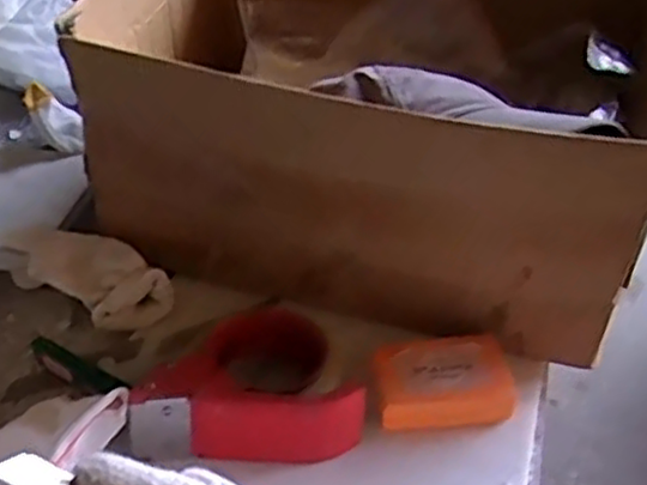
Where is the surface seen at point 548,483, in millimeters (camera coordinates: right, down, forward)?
(379, 405, 1387)

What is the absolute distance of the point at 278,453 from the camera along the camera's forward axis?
0.539 m

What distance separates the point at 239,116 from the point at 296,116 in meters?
0.047

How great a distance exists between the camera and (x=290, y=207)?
593mm

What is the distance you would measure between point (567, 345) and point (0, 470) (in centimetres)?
40.0

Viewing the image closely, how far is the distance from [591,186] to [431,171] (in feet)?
0.326

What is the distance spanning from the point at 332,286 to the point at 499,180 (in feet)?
0.570

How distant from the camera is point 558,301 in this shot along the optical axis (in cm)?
57.4

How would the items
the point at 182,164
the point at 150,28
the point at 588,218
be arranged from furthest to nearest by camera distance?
the point at 150,28
the point at 182,164
the point at 588,218

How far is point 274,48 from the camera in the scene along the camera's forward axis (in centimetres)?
83.2

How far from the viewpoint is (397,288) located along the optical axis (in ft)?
2.010

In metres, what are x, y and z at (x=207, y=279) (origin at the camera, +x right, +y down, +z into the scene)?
(-0.095, 0.030, 0.675)

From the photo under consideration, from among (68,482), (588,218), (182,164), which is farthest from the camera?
(182,164)

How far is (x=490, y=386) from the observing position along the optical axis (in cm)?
57.1

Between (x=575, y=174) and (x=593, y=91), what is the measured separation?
0.791ft

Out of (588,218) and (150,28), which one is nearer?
(588,218)

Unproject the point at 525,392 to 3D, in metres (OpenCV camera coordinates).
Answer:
(0.145, 0.107, 0.587)

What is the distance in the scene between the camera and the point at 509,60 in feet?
2.574

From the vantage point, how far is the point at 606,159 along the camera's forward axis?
0.498 meters

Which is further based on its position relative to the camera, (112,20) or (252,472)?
(112,20)

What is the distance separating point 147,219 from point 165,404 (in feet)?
0.632

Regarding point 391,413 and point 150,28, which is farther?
point 150,28

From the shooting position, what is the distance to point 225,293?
67.4cm
